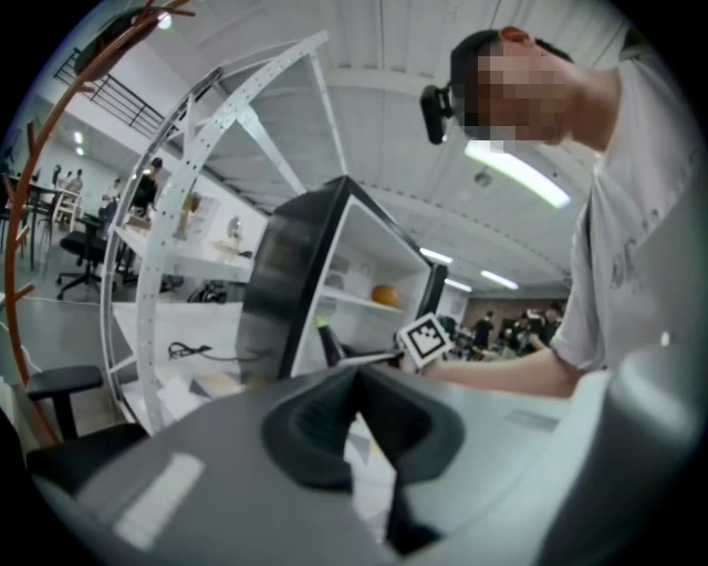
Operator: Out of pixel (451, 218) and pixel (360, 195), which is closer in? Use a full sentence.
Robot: Out of pixel (451, 218) and pixel (360, 195), closest to the camera is pixel (360, 195).
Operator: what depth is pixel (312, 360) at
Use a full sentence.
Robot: Looking through the camera, pixel (312, 360) is about 0.50 meters away.
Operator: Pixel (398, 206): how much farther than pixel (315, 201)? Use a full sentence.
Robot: Along the optical axis, pixel (398, 206) is offset behind pixel (315, 201) by 2.45 meters.
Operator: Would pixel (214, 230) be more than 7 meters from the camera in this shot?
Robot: no
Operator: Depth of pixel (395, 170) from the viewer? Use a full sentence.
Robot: The picture puts pixel (395, 170) at a depth of 2.10 meters.
